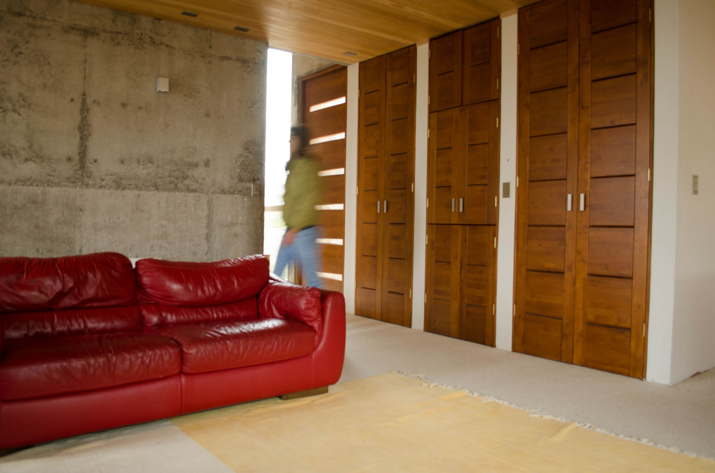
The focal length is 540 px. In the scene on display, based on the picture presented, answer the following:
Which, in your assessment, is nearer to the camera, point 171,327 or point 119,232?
point 171,327

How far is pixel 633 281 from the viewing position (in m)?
3.83

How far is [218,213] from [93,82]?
1.56 m

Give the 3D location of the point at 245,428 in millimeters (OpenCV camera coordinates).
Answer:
(-578, 993, 2779)

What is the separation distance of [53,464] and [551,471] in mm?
2158

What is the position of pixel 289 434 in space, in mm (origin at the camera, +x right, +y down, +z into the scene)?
(-340, 999, 2717)

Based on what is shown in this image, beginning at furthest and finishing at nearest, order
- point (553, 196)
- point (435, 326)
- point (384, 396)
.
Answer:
point (435, 326)
point (553, 196)
point (384, 396)

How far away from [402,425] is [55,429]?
1667 millimetres

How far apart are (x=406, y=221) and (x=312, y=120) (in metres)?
2.21

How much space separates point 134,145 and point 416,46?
2.92 metres

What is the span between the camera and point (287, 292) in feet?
11.6

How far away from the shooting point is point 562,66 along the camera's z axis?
4.27m

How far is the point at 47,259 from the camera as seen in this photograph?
3.15 metres

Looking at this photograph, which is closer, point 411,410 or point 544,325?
point 411,410

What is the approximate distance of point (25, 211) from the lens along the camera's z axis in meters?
4.34

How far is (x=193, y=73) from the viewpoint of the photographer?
515 centimetres

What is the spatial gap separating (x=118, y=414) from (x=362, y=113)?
4.36m

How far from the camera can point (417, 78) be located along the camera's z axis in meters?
5.52

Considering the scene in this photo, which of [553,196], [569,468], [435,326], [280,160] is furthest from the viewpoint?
[280,160]

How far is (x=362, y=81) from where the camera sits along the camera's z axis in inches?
243

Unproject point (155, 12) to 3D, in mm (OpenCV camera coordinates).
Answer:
(-1792, -1989, 4793)

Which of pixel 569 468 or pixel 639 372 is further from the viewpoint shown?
pixel 639 372

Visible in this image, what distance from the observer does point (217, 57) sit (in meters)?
5.28
